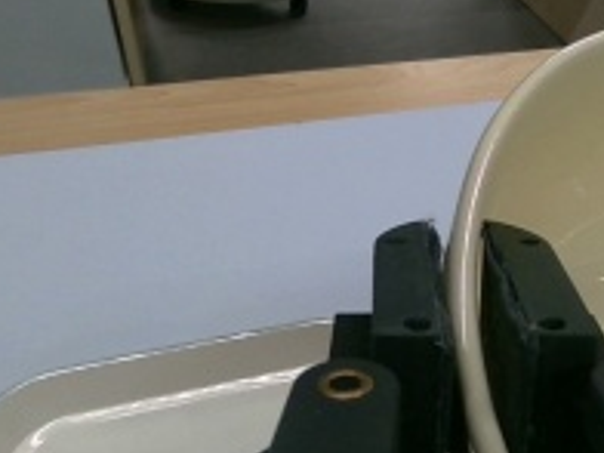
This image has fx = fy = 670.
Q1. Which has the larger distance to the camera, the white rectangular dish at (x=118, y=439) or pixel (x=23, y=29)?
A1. pixel (x=23, y=29)

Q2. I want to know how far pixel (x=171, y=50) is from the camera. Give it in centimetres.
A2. about 170.5 centimetres

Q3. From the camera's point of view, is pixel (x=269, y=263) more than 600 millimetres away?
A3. no

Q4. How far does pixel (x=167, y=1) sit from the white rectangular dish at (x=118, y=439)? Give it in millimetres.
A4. about 1821 millimetres

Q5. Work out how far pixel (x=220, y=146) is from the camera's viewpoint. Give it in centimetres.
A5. about 37.9 centimetres

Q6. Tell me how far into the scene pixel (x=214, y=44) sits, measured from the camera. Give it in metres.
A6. about 1.722 metres

